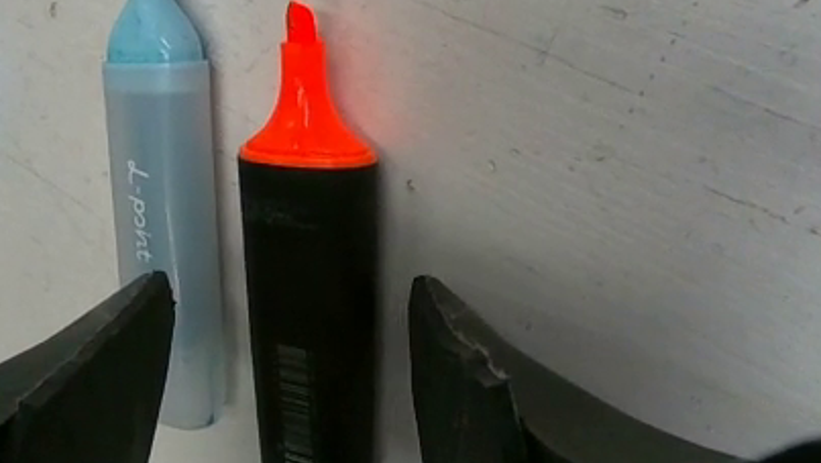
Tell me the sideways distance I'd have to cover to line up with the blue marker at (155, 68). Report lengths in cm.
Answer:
Around 2.6 cm left.
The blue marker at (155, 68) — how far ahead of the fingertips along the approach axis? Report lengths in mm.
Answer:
About 37 mm, forward only.
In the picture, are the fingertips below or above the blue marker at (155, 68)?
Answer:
In the picture, the fingertips are below the blue marker at (155, 68).
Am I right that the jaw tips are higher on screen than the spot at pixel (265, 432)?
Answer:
Yes.
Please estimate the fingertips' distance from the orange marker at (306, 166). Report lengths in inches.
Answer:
Around 1.0 in, I'd say.
